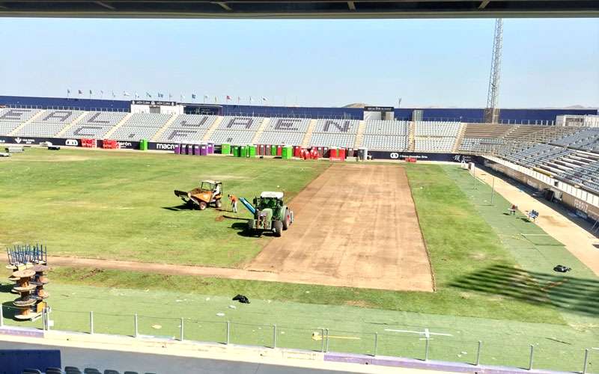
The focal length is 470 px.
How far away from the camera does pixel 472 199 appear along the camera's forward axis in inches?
1719

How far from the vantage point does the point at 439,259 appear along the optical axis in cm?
2434

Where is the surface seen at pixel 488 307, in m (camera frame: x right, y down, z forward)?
(7.21, 4.61, 18.11)

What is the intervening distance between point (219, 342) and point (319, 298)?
535 centimetres

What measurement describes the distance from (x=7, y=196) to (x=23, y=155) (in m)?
38.3

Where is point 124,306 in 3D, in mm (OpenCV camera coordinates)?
(-6342, 4332, 17219)

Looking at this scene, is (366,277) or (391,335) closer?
(391,335)

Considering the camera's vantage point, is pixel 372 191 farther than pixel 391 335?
Yes

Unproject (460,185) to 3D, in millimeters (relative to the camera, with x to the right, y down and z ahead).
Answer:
(17976, -210, 53125)

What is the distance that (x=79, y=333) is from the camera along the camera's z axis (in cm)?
1468

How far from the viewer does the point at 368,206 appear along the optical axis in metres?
39.2

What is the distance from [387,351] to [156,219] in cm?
2145

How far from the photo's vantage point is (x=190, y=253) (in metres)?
24.4

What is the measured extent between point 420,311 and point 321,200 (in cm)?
2367

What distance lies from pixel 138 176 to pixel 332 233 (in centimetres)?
2984

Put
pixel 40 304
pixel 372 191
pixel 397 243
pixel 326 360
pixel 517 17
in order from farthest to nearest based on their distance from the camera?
pixel 372 191 → pixel 397 243 → pixel 40 304 → pixel 326 360 → pixel 517 17

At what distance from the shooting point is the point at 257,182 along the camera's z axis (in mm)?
49969

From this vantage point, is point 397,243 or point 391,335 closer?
point 391,335

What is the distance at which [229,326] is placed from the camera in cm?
1517

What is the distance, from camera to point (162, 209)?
115 ft

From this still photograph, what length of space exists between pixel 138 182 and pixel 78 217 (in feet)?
54.6

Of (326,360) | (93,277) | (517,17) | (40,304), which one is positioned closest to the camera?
(517,17)

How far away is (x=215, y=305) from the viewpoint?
693 inches
